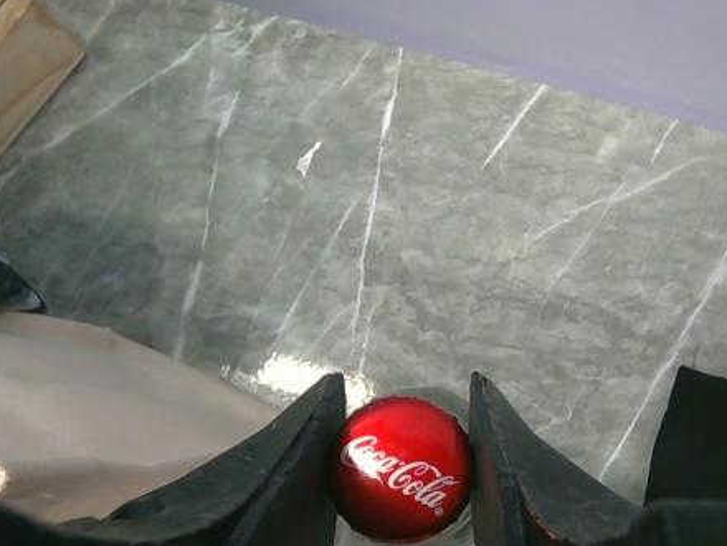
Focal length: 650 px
the depth at pixel (20, 447)?
Answer: 15.5 cm
Say how far pixel (265, 389) is from pixel (517, 429).
Answer: 28.4 cm
Find the difference in distance from the camera, pixel (493, 144) versus pixel (55, 325).
Answer: 6.8 cm
